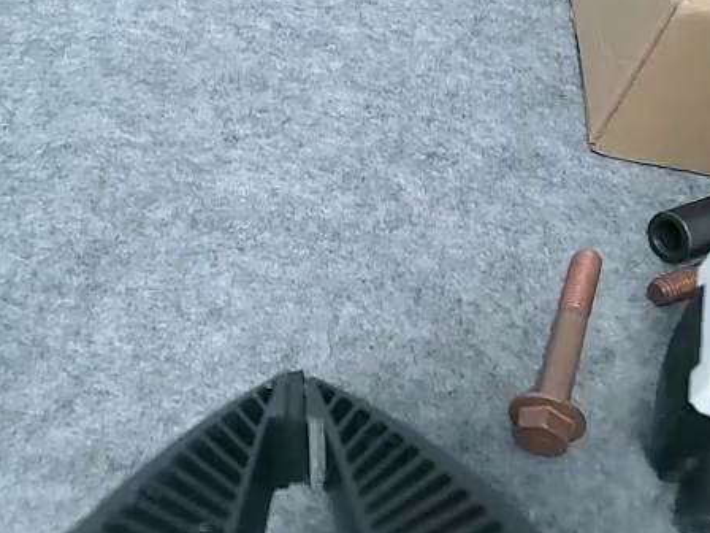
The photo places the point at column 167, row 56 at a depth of 26.7cm.
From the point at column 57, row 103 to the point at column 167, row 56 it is 4.5cm.
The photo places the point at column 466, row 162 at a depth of 26.2cm.
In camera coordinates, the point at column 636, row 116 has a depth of 25.7cm.
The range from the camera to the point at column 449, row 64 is 29.1cm.
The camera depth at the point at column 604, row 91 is 26.6cm.
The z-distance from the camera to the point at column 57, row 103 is 24.6cm.
